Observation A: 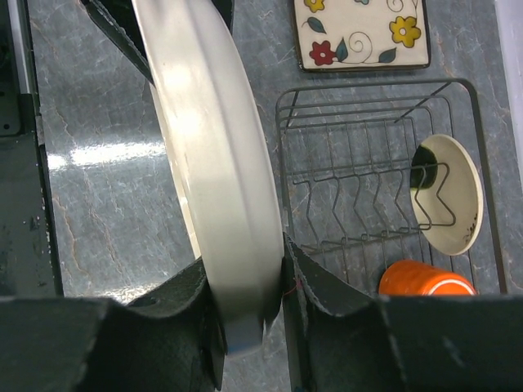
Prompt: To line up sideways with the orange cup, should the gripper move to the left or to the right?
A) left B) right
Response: B) right

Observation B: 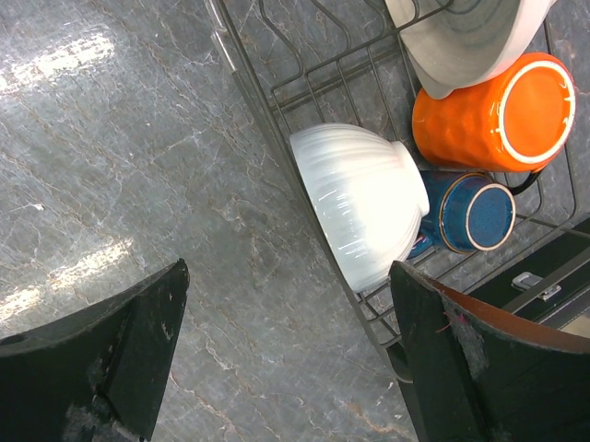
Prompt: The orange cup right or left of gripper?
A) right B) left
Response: A) right

